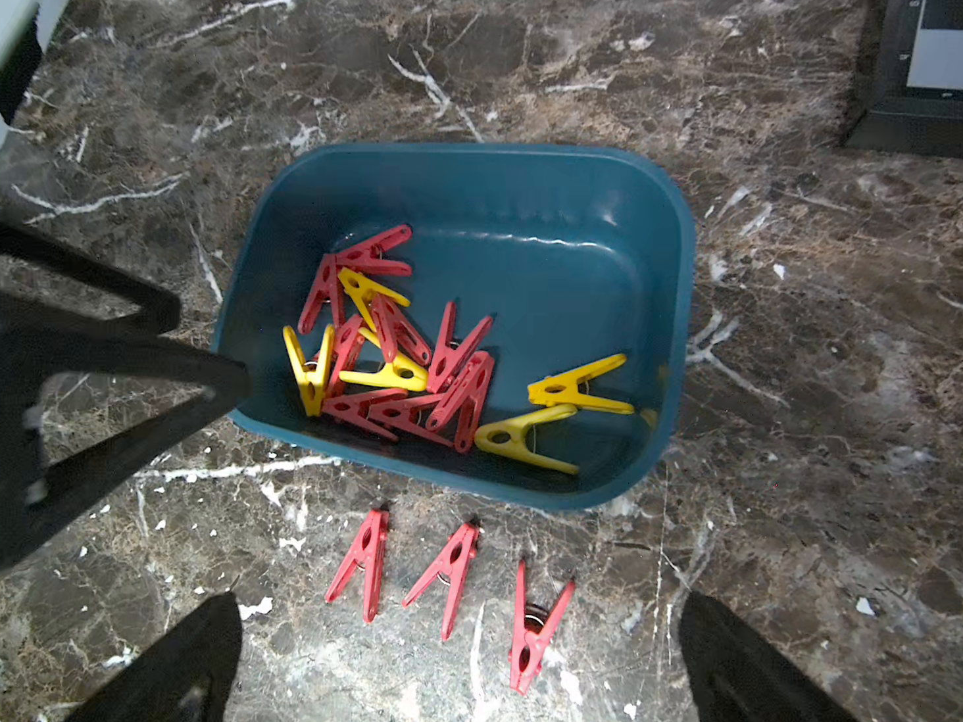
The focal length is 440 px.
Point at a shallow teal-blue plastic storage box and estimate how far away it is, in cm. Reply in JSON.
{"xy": [553, 240], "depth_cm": 28.1}
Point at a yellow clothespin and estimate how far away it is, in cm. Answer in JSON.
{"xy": [553, 391], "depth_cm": 25.1}
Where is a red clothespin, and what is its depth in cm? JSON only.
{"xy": [365, 555], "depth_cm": 25.6}
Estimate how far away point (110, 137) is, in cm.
43.8
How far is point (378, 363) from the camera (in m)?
0.294
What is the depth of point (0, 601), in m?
0.331
